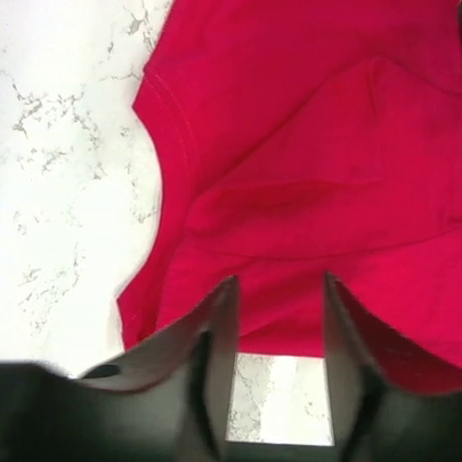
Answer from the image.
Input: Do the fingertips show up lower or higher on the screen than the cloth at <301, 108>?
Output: Lower.
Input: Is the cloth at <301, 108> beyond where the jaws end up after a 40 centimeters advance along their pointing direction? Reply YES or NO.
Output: NO.
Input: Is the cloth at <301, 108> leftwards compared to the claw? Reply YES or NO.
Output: NO.
